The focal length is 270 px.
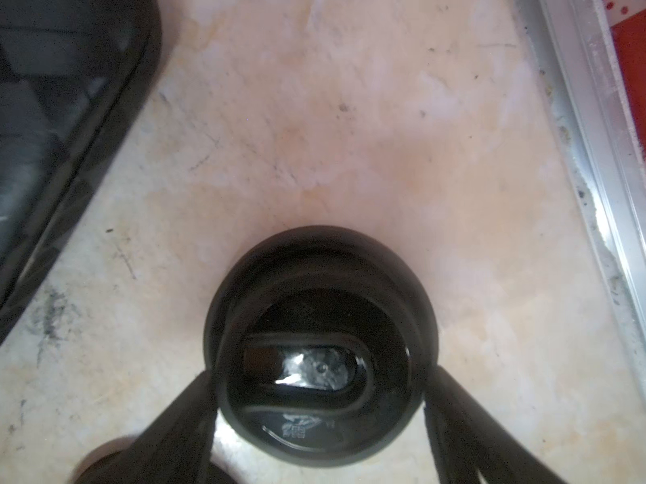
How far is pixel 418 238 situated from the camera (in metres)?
0.104

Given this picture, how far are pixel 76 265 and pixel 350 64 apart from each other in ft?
0.408

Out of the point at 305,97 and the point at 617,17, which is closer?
the point at 305,97

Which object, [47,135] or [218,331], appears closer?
[47,135]

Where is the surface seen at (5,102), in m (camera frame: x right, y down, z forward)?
(-0.076, -0.031, 0.063)

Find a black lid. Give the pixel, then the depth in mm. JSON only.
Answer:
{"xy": [320, 259], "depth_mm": 90}

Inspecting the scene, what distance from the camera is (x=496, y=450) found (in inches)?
2.62

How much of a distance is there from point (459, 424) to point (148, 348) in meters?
0.116

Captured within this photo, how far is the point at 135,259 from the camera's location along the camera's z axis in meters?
0.104

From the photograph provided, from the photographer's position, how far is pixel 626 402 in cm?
12.1

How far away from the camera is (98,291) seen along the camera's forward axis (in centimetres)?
10.6

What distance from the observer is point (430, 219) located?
0.336 ft

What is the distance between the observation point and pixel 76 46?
6.4cm

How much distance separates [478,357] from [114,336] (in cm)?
15.0

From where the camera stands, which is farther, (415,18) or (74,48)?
(415,18)

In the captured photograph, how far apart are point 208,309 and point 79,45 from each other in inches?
3.18

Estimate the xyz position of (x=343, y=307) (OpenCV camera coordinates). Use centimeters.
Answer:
(0.7, 2.0, 8.9)

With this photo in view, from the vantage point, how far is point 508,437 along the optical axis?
69mm
